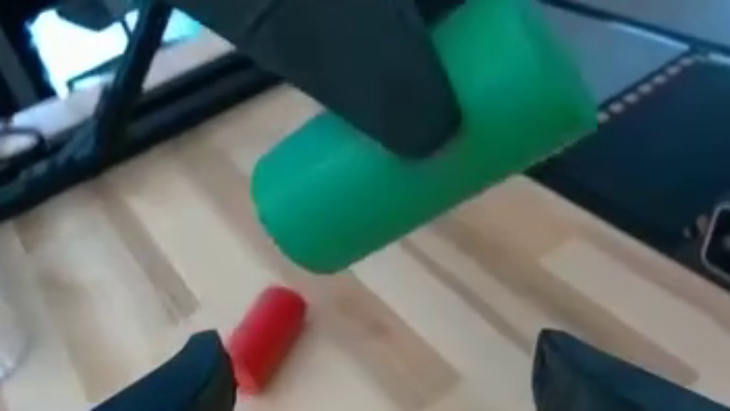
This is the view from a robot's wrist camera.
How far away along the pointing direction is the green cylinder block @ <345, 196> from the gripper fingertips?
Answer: That'd be 0.8 inches.
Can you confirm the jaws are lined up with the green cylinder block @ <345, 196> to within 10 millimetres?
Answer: No.
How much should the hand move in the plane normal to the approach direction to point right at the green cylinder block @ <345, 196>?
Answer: Move the gripper 0.2 inches left and 0.9 inches up.
